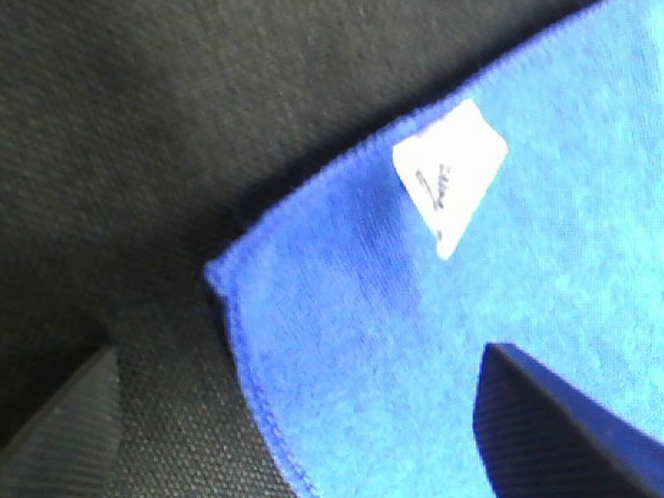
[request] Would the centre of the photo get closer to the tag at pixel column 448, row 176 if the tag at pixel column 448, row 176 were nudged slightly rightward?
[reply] no
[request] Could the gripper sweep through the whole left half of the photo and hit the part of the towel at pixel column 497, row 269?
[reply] no
